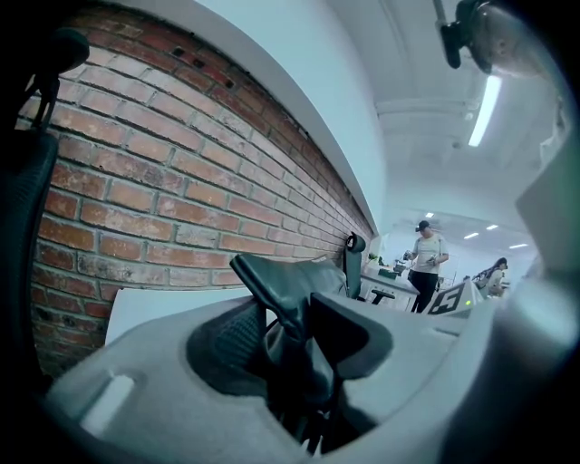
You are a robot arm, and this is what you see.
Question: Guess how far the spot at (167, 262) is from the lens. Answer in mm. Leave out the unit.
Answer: 272

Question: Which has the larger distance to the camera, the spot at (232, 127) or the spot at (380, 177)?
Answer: spot at (380, 177)

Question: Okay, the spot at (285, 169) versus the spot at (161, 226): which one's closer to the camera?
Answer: spot at (161, 226)

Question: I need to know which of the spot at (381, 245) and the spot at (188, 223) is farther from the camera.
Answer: spot at (381, 245)

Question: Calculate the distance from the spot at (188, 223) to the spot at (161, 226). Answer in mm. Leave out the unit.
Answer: 67

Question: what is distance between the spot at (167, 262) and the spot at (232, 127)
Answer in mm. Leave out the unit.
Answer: 412

